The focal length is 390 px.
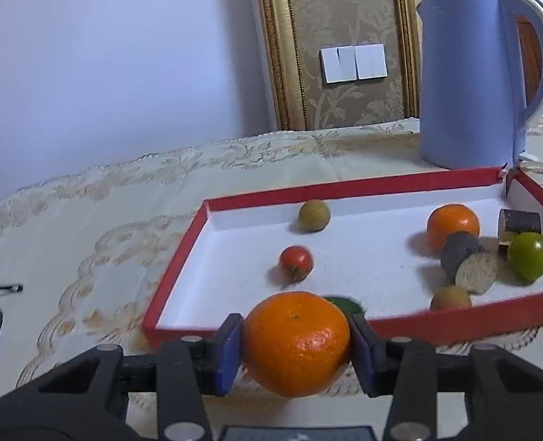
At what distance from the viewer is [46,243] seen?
44.1 cm

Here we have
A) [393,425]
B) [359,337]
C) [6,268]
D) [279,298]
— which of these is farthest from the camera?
[6,268]

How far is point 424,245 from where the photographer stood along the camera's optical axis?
30.3cm

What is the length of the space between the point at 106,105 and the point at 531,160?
945 millimetres

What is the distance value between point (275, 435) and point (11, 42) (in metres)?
1.138

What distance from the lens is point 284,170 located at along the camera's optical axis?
0.524 m

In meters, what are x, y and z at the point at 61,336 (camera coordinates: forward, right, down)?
(0.270, -0.173, 0.093)

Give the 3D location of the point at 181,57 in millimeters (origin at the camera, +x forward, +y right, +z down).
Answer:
(907, -234, -416)

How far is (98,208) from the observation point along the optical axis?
512 millimetres

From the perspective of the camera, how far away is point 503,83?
14.87 inches

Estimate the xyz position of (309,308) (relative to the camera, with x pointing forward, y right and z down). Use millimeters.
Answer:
(133, 13, 31)

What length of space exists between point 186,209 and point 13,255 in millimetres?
252

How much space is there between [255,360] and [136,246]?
0.297m

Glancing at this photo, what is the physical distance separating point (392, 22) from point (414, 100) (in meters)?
0.223

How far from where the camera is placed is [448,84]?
40.9cm

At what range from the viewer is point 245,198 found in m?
0.377

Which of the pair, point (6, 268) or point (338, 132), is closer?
point (6, 268)

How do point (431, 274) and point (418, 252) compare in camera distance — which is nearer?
point (431, 274)

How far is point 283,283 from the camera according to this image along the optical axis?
291mm

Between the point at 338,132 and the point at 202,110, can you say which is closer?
the point at 338,132

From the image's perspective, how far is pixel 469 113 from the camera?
0.404 metres

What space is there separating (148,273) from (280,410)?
196 millimetres

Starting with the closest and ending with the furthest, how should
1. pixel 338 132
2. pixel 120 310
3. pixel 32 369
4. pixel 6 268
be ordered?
pixel 32 369
pixel 120 310
pixel 6 268
pixel 338 132
